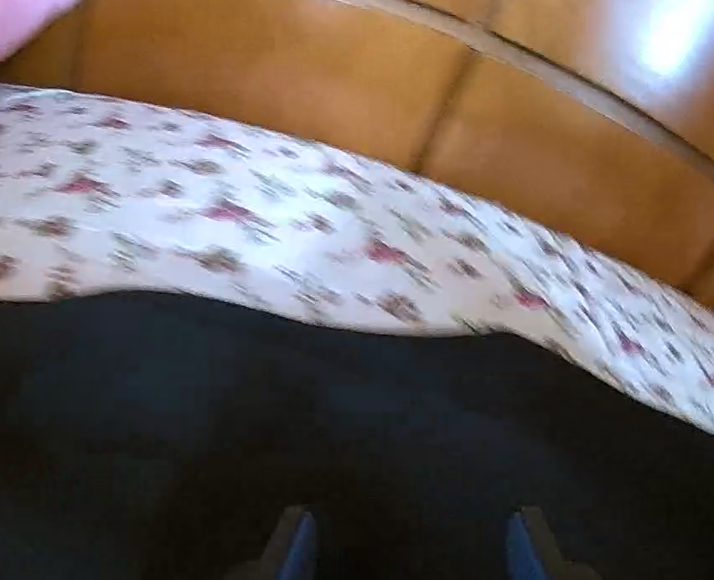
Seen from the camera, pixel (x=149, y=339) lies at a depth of 0.168 m.
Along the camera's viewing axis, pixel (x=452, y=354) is 0.225 m out.
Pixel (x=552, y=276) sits 0.381 m from the camera.
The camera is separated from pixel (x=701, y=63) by 0.419 m.
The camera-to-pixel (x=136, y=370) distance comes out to 0.158 m.
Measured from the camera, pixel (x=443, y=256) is 0.344 m away.
